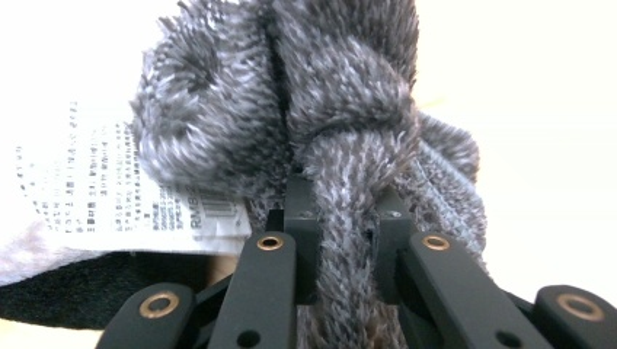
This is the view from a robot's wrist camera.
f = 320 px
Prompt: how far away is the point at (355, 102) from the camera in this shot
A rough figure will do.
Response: 8 centimeters

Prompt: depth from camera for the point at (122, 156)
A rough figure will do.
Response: 10 centimeters

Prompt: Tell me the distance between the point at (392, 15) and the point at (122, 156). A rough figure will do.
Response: 9 centimeters

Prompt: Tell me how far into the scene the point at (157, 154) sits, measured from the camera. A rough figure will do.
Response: 9 centimeters

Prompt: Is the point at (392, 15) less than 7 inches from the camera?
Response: Yes

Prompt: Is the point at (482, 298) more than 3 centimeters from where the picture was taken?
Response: Yes

